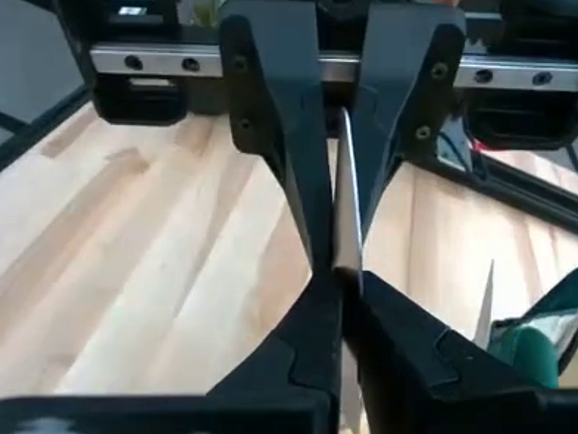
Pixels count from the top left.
- Give the depth of pixel 266,43 relative to the camera. Use centimetres. A rough figure will do. Just the number.
= 14
- If you measured from the camera, would pixel 566,352 or pixel 308,91 be closer?
= pixel 308,91
- What's the z-distance of pixel 283,309 from the camera (centimetres)? A rough figure will do. Just the number.
= 40
- Would you say pixel 247,364 or pixel 431,114 is farther from the camera?
= pixel 431,114
- Depth to pixel 536,334, please. Use centimetres. A rough figure will do. Just the number.
= 25
